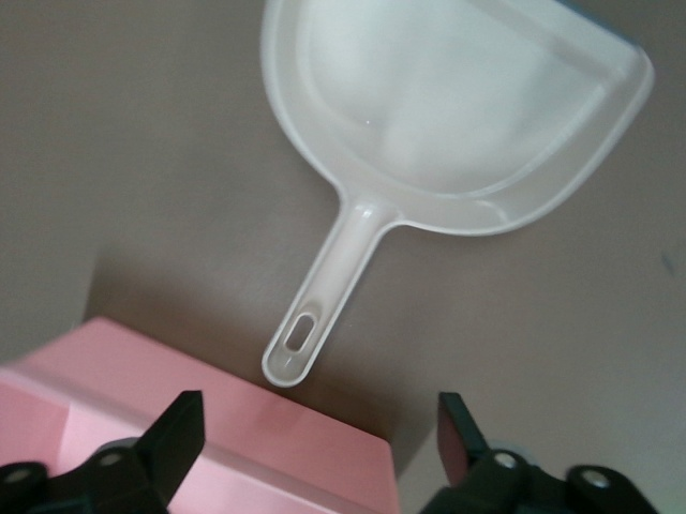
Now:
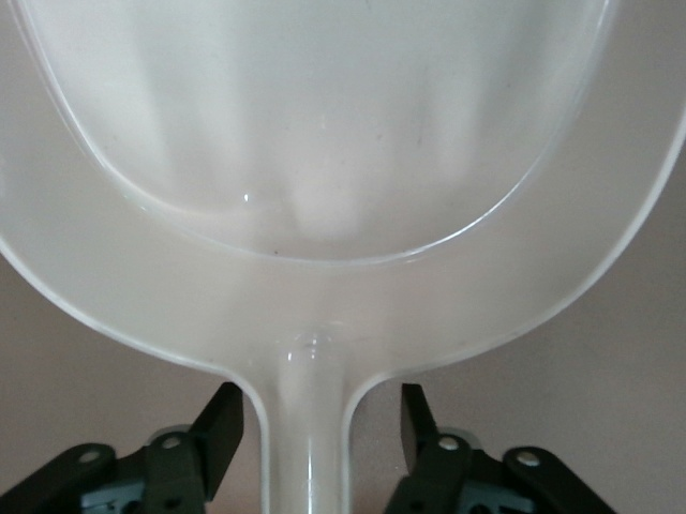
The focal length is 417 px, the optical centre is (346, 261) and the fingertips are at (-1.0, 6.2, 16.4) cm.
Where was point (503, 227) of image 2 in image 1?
[482, 198]
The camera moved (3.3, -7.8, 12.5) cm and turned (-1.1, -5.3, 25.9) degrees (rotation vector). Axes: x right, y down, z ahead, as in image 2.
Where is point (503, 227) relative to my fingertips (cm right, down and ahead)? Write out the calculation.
Match in image 1: (482, 198)
Lens distortion: small
Without the rotation = (482, 198) rotated by (1.1, 5.3, -25.9) degrees = (480, 124)
Parallax in y = 124 - 227 = -103 px
Pixels from centre = 124 - 261 = -137 px
Depth = (focal length · move down - pixels from centre · move ahead) / parallax = (417 · (-7.8) - (-137) · 12.5) / (-103) = (-3252.6 - (-1712.5)) / (-103) = -1540.1 / (-103) = 15.0 cm
Right of the camera = (x - centre x) · depth / focal length = (503 - 346) · 15.0 / 417 = 5.6 cm
Down from the camera = (y - centre y) · depth / focal length = (227 - 261) · 15.0 / 417 = -1.2 cm
From the fingertips = (right, down, depth) - fingertips = (5.6, -1.2, 15.0) - (-1.0, 6.2, 16.4) = (6.6, -7.4, -1.4) cm
Between the fingers? no
